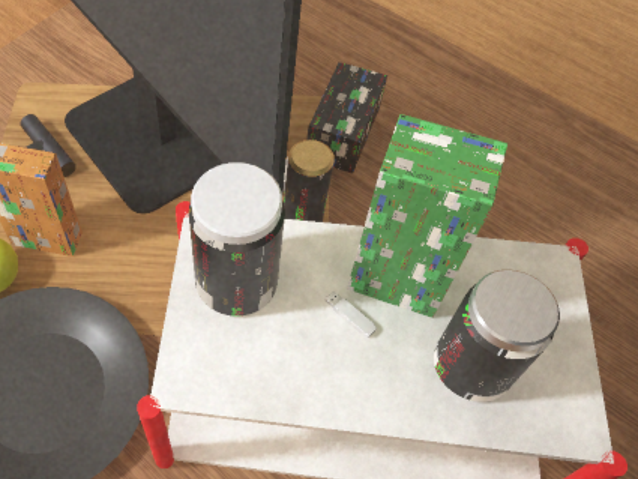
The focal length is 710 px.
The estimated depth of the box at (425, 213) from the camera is 56.8 cm.
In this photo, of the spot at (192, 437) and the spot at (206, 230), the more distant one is the spot at (192, 437).
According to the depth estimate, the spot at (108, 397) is 78.2 cm from the camera.
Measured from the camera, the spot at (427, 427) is 63.7 cm away.
